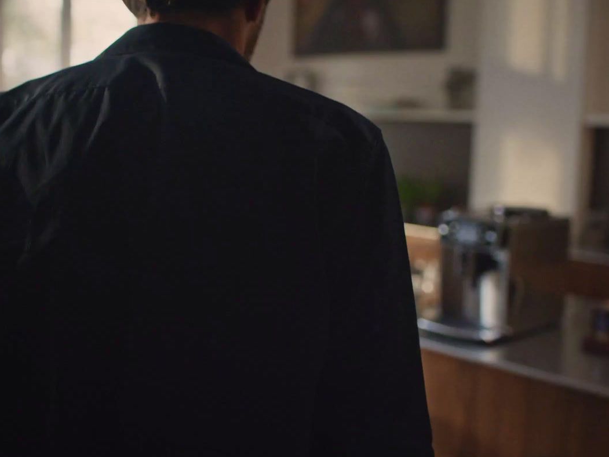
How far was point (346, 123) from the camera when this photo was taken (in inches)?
37.1

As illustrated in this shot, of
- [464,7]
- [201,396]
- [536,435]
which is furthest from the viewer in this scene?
[464,7]

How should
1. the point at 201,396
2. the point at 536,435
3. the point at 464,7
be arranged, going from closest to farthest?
the point at 201,396 → the point at 536,435 → the point at 464,7

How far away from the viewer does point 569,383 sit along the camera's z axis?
6.85 feet

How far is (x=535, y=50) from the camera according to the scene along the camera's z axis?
4587 mm

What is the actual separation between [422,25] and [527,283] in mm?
3093

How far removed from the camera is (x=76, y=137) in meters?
0.94

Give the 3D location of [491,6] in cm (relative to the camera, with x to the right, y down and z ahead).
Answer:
(106, -127, 475)

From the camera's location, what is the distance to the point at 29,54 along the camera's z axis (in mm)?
2874

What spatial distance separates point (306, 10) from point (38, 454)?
17.1 feet

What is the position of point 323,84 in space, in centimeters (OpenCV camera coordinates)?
(13, -100, 583)

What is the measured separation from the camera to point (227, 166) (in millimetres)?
917

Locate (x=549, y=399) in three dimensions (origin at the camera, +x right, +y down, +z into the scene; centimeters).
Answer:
(66, 46, 228)

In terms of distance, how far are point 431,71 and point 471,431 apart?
3.23 meters

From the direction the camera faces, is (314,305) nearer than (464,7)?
Yes

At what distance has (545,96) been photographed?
4.57 meters

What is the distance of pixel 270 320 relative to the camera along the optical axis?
93 cm

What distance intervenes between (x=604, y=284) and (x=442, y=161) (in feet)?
5.09

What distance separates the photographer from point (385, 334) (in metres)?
0.97

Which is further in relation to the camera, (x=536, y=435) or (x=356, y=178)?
(x=536, y=435)

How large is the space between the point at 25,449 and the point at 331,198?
1.57ft

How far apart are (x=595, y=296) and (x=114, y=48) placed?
3670mm

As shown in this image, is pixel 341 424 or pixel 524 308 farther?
pixel 524 308
